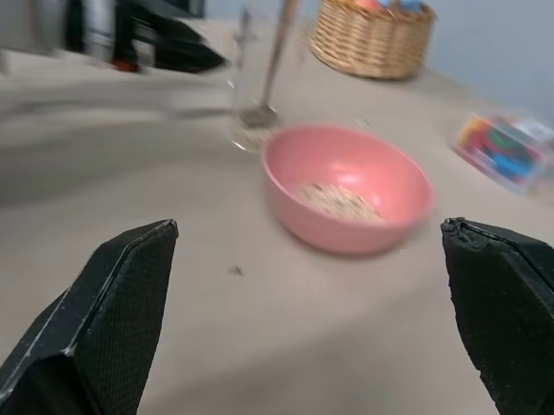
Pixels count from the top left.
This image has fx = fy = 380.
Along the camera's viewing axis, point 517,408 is 7.0 cm out.
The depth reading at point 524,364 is 6.8 cm.
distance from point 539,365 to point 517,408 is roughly 1.2 cm
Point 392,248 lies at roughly 30.2 cm from the camera.
